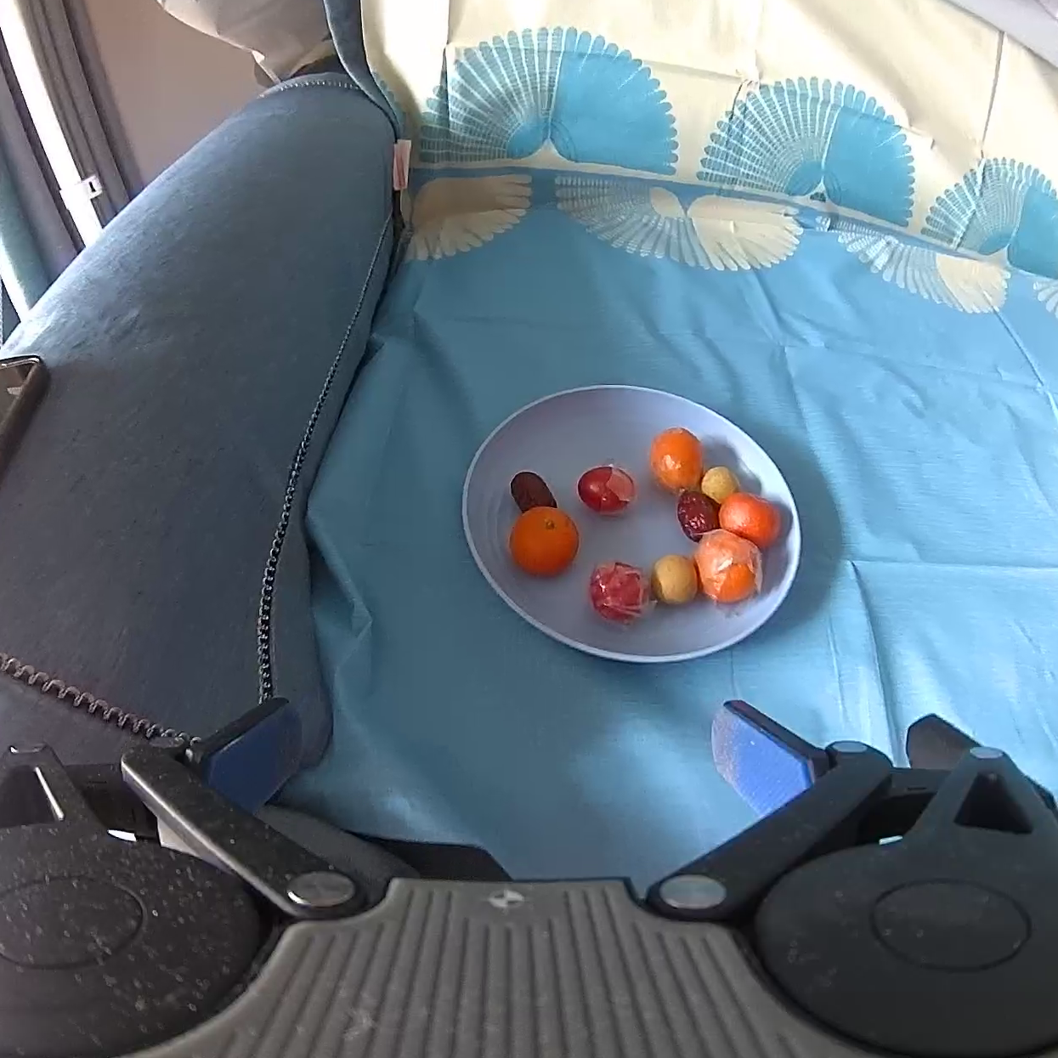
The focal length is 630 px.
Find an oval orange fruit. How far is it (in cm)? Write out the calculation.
Position in the image: (545, 540)
Opposite edges: (509, 536), (578, 545)
Apparent size = √((578 − 509)² + (545 − 536)²) = 70 px
Physical size ≈ 3.8 cm
Depth = focal length × physical size ÷ apparent size = 630 × 3.8 ÷ 70 = 34.2 cm
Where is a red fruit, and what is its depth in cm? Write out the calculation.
Position in the image: (606, 489)
Opposite edges: (586, 472), (627, 506)
Apparent size = √((627 − 586)² + (506 − 472)²) = 53 px
Physical size ≈ 3.1 cm
Depth = focal length × physical size ÷ apparent size = 630 × 3.1 ÷ 53 = 36.8 cm
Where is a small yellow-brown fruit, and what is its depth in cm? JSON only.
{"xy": [672, 574], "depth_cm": 33.4}
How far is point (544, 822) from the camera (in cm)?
28.3
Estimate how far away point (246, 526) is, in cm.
29.2
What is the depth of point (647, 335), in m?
0.484
